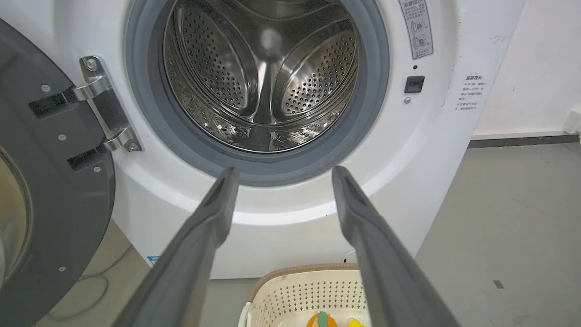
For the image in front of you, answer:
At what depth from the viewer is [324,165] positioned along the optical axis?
1.270 ft

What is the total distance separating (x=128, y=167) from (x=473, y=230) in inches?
34.27

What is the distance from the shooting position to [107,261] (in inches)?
26.60

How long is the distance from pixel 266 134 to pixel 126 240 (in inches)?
23.75

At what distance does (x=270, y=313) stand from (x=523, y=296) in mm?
589

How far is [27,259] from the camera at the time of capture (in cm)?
28.5

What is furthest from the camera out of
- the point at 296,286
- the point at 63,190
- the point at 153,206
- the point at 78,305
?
the point at 78,305

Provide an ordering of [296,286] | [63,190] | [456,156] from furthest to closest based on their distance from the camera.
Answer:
1. [296,286]
2. [456,156]
3. [63,190]

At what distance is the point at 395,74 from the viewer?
0.303 m

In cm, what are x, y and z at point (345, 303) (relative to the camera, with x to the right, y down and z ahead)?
(12.0, 31.0, 52.1)

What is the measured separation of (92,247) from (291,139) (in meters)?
0.362

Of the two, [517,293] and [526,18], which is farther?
[526,18]

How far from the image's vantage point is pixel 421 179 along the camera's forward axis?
38.5cm

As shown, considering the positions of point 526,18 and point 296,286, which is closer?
point 296,286

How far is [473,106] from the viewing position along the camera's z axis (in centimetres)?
30.8

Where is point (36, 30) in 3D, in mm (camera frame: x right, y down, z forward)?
(-286, -150, 243)

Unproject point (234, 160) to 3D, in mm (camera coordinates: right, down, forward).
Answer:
(-105, -6, 438)

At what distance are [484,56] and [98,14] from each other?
45.4cm

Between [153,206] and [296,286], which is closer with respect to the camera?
[153,206]

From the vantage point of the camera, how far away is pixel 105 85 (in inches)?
11.71

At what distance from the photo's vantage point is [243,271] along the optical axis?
55.7 centimetres

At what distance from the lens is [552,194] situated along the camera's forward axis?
0.753 meters

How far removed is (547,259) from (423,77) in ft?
2.243
